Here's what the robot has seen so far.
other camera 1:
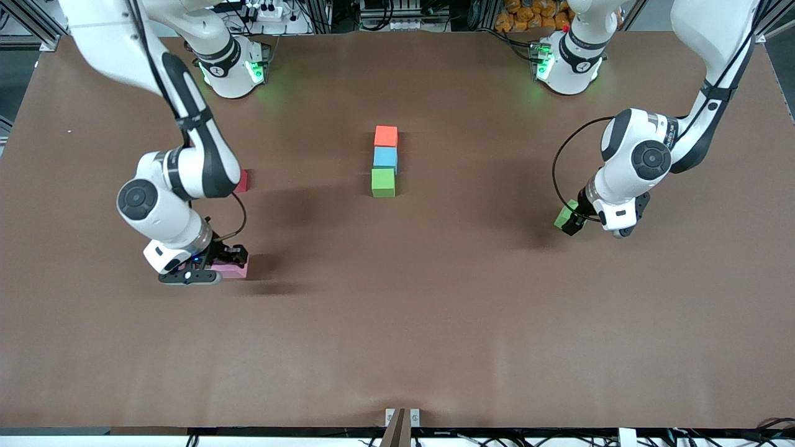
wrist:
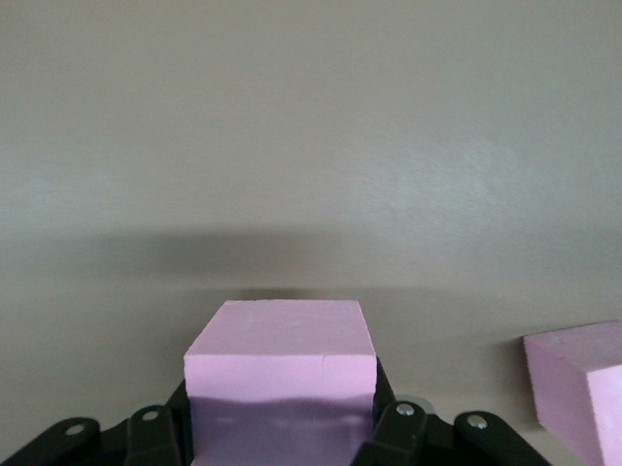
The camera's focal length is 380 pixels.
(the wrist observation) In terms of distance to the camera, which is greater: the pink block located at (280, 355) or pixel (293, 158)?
Pixel (293, 158).
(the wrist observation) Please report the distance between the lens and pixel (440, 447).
0.102 m.
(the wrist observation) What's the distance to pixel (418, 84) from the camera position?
0.238 m.
